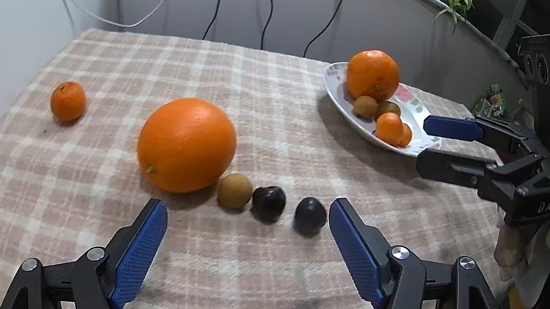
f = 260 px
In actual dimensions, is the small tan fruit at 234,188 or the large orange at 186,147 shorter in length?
the small tan fruit
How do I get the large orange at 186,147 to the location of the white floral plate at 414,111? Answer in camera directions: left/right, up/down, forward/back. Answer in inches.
right 10.8 in, up 1.6 in and forward 6.4 in
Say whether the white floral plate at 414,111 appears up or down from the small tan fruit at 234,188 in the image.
up
